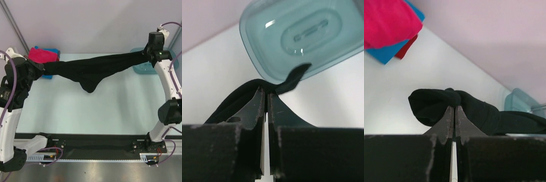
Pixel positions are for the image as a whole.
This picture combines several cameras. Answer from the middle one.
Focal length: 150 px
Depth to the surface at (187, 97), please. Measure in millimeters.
527 millimeters.

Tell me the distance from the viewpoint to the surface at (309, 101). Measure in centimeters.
44.9 centimeters.

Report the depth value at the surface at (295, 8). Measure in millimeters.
440 millimeters.

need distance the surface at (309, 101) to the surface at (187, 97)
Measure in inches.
16.9 inches.

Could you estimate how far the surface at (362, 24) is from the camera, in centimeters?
39.5 centimeters.

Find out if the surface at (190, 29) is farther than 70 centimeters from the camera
No.

